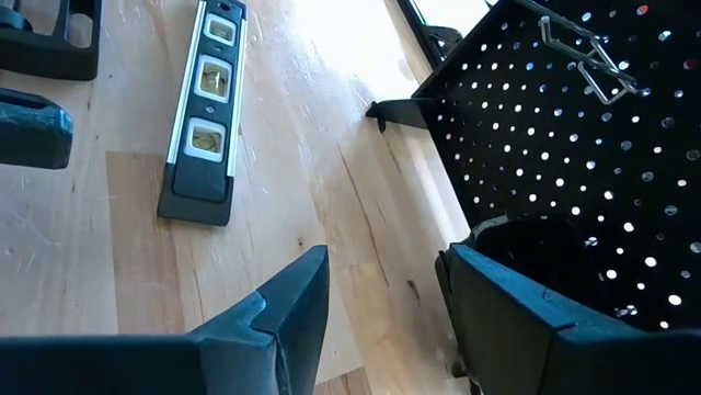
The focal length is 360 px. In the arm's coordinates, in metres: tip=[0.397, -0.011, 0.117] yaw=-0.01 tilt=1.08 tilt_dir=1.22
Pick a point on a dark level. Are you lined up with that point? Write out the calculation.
Dark level: at (205, 115)
Going straight down, the gripper lands at: (253, 345)
Gap right in the picture ~ -0.064 m
Gap up in the picture ~ 0.135 m
Picture right, in the arm's axes = (cos(yaw), sin(yaw)) = (cos(-0.01), sin(-0.01)) = (1.000, -0.010)
Picture up, in the arm's axes = (-sin(yaw), cos(yaw)) = (0.010, 1.000)
Move = gap right * picture right + gap up * picture up = -0.064 * (1.000, -0.010) + 0.135 * (0.010, 1.000) = (-0.063, 0.136) m
New position = tip + move = (0.397, -0.011) + (-0.063, 0.136) = (0.334, 0.125) m
Length of the move = sqrt((-0.063)**2 + 0.136**2) = 0.150 m
Lined up (within 0.02 m)? 0.150 >= 0.02, so no
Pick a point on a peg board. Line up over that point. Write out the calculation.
Peg board: at (570, 143)
Going straight down, the gripper lands at: (253, 345)
Gap right in the picture ~ 0.185 m
Gap up in the picture ~ 0.149 m
Picture right, in the arm's axes = (cos(yaw), sin(yaw)) = (cos(-0.01), sin(-0.01)) = (1.000, -0.010)
Picture up, in the arm's axes = (-sin(yaw), cos(yaw)) = (0.010, 1.000)
Move = gap right * picture right + gap up * picture up = 0.185 * (1.000, -0.010) + 0.149 * (0.010, 1.000) = (0.186, 0.147) m
New position = tip + move = (0.397, -0.011) + (0.186, 0.147) = (0.583, 0.136) m
Length of the move = sqrt(0.186**2 + 0.147**2) = 0.237 m
Already lined up (within 0.02 m)? 0.237 >= 0.02, so no
